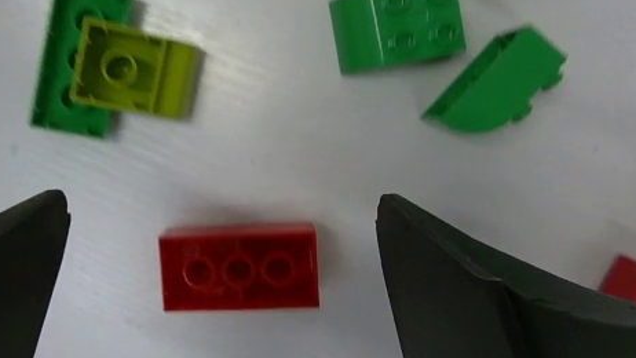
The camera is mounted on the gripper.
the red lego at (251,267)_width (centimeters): 3
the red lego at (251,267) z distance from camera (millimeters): 218
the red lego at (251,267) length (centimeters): 6
